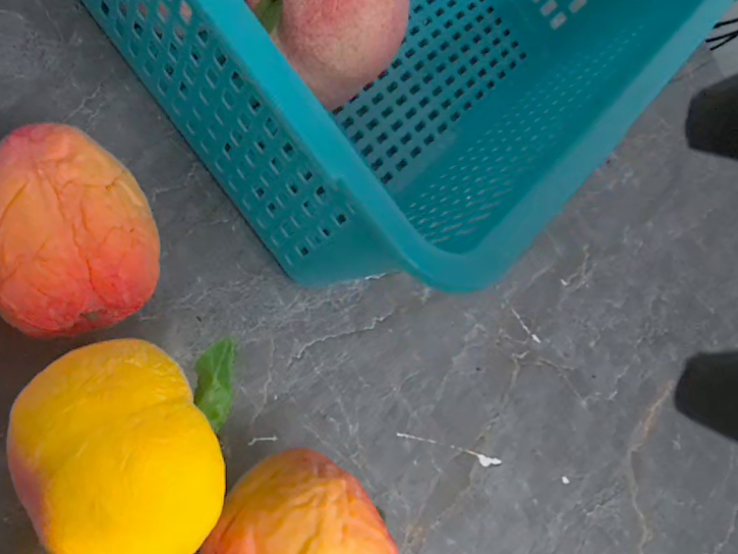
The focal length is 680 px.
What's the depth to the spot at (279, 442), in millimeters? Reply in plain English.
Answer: The spot at (279, 442) is at a depth of 311 millimeters.
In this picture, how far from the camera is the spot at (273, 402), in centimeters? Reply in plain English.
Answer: The z-distance from the camera to the spot at (273, 402) is 31.6 centimeters.
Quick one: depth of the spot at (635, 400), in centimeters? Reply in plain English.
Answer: In this image, the depth of the spot at (635, 400) is roughly 46.9 centimeters.
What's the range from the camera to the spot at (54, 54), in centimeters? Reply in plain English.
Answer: The camera sees the spot at (54, 54) at a depth of 31.2 centimeters.
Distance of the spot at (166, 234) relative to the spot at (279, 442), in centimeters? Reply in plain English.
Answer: The vector from the spot at (279, 442) to the spot at (166, 234) has a length of 10.6 centimeters.
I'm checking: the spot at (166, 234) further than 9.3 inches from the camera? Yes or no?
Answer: Yes.
